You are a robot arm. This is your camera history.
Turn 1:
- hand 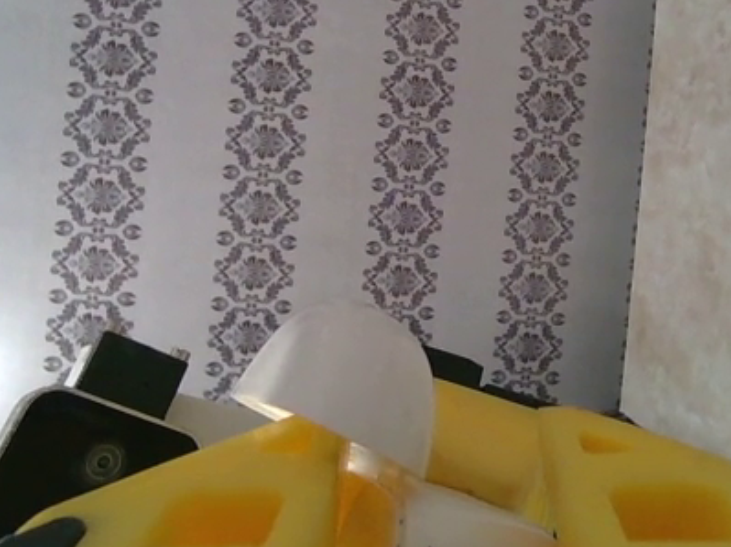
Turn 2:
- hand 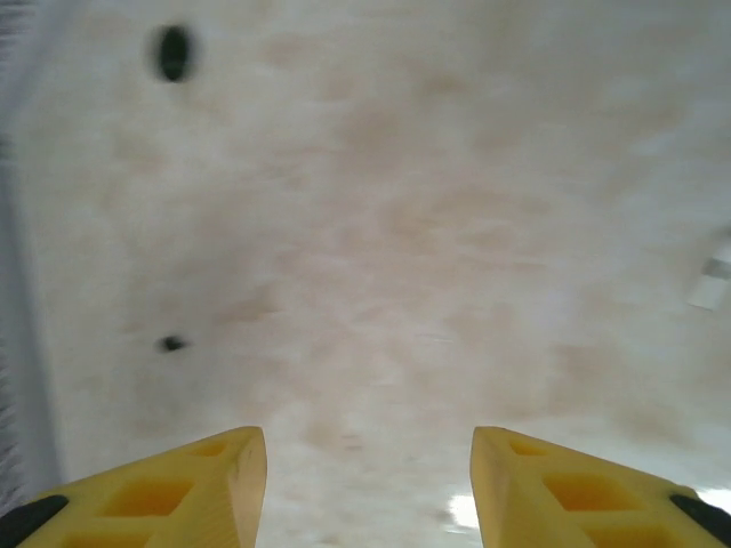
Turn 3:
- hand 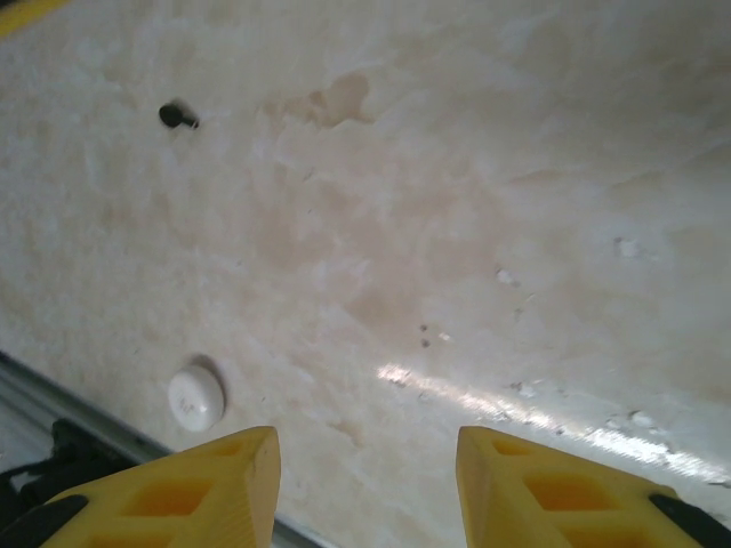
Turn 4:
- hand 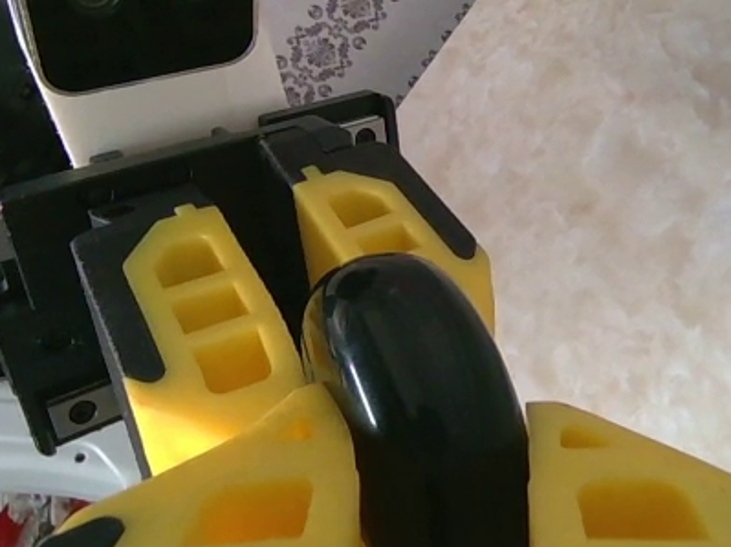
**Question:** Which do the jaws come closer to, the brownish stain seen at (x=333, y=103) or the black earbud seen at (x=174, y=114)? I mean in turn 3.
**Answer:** The brownish stain

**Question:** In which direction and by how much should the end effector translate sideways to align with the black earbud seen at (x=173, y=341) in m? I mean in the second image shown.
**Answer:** 0.190 m to the left

